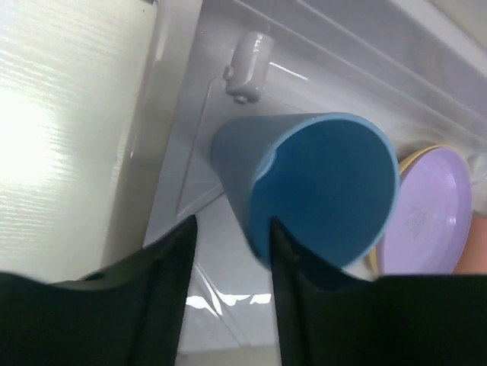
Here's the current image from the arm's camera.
Suppose another picture is butted against this photo's left edge. Is the cup at (320, 173) nearer that shared border than the opposite edge?
No

Imagine wiping the image blank with a sideways stroke beginning at the left border. Does the lilac plate at (423, 242) vanish ahead of the centre point?
No

If the image were cropped to keep only x < width / 2, would the cup at (320, 173) be cut out?
Yes

